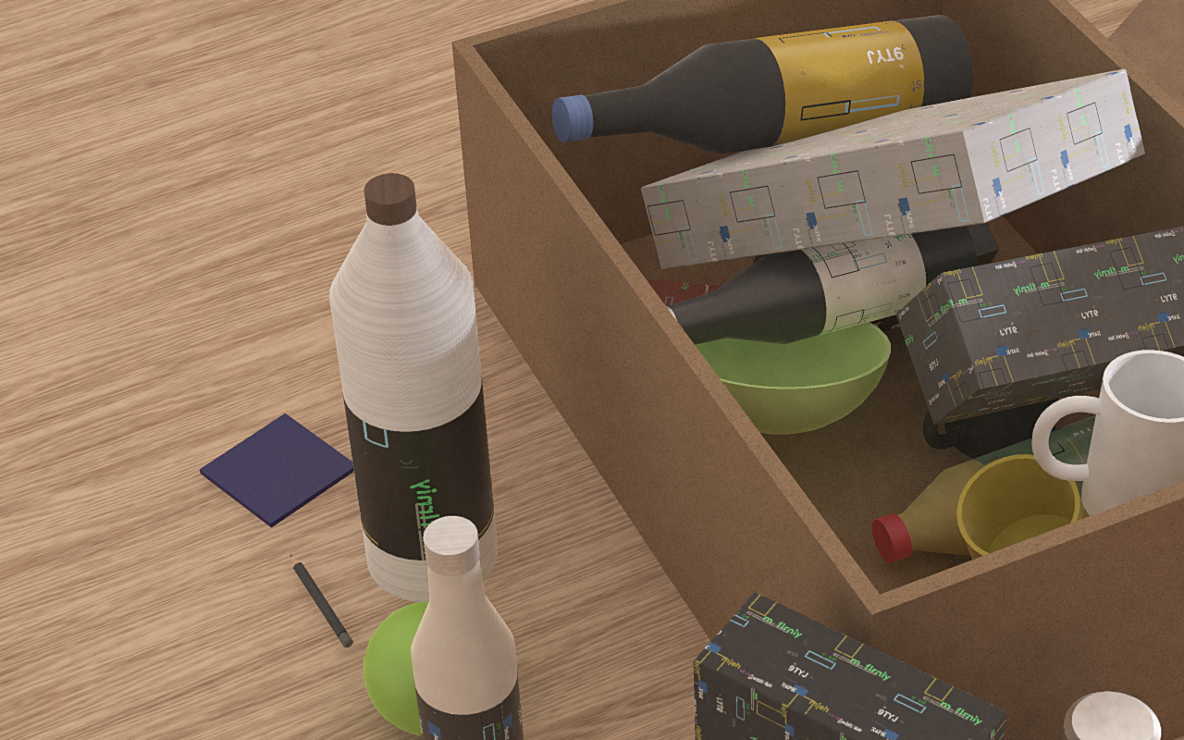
how far past the spot at (1142,606) is the tile at (277,470), depth-wise
(Unit: feet)
~1.0 feet.
Looking at this photo, what's the depth of the spot at (789,346), in feet?
~5.9 feet.
Checking: how far is the spot at (1144,436) from the bottle at (411,388), in feet?
~1.4 feet.
the spot at (894,354) or the bottle at (411,388) nearer to camera
The bottle at (411,388).
I'm trying to tell which is farther from the camera, the spot at (1144,436) or the spot at (251,472).
The spot at (251,472).
Camera-to-spot at (687,551) range, in feet?
~5.5 feet.
From this vantage point, how far off is the spot at (1000,475), in feet?
~5.4 feet.
how far is the spot at (251,472) from the spot at (1142,606) in real life
(Unit: feet)
~2.1 feet.
